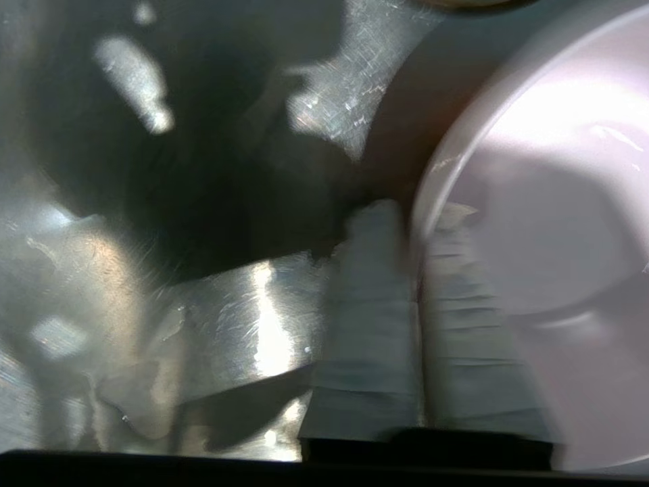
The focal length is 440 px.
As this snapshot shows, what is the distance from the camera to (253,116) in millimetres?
140

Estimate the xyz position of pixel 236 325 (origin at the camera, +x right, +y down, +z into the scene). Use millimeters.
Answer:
(-31, 30, 163)

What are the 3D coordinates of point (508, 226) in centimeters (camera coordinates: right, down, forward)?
(7.1, -0.6, 16.3)

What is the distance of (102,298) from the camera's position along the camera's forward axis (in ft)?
0.492

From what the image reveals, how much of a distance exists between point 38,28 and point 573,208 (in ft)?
0.602

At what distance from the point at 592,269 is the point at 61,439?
0.216 m

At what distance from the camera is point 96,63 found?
125 millimetres

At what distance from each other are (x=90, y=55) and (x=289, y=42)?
0.055 metres

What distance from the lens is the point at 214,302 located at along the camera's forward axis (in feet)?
0.521

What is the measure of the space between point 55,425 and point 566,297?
0.204 metres

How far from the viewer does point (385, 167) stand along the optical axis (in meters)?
0.151

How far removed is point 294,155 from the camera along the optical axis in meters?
0.146

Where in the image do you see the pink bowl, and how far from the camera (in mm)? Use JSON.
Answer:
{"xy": [592, 237], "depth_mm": 170}

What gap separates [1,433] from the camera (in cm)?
15.7

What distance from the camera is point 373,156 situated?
0.150m
